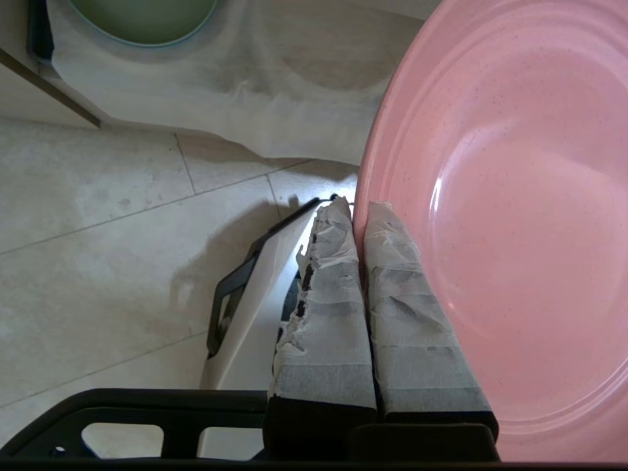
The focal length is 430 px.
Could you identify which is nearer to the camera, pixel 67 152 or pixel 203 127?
pixel 203 127

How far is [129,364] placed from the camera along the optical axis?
3.482 ft

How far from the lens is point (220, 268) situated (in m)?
1.078

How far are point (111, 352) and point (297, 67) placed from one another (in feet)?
2.739

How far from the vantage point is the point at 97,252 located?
3.322 feet

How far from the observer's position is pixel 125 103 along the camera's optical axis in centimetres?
65.3

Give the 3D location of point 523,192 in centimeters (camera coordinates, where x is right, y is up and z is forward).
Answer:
(8.2, 1.7, 16.6)

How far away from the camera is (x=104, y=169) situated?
997mm

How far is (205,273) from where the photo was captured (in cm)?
107.2

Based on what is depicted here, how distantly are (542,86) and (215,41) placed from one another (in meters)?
0.509

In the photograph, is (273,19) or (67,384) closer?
(273,19)

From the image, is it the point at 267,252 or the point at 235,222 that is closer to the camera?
the point at 267,252

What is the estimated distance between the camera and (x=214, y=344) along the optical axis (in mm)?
895

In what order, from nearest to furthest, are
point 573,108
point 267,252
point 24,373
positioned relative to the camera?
point 573,108
point 267,252
point 24,373

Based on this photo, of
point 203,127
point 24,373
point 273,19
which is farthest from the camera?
point 24,373

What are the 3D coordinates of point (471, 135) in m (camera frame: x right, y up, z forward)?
(0.058, 0.037, 0.156)

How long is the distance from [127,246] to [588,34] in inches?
40.58

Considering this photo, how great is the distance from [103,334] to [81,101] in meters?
0.578

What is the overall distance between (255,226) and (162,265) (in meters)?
0.244

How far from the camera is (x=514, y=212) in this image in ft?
0.546

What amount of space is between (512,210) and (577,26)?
2.79 inches

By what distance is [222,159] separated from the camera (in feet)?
3.439

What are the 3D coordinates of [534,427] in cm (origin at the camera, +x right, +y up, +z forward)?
(9.2, -8.0, 17.3)
